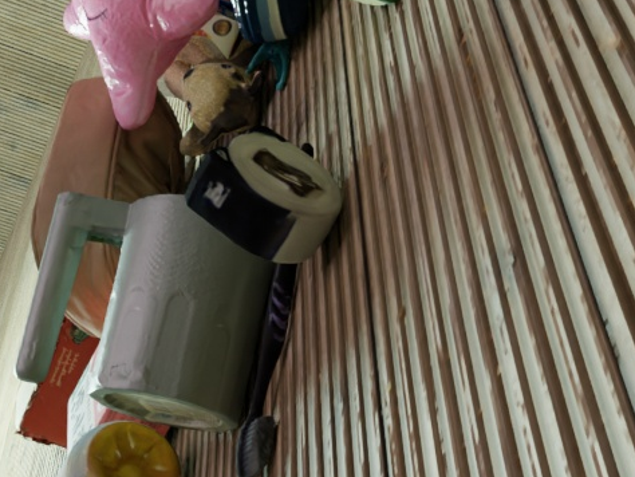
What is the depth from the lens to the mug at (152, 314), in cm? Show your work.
Edge pixels: (37, 275), (259, 328)
True span across the view ~ 12.0 cm
Span in the image = sqrt((259 - 37)**2 + (328 - 275)**2) = 228 px
Focal length ~ 1230 px
Distance = focal length * true span / span in the image = 1230 * 12.0 / 228 = 64.7 cm
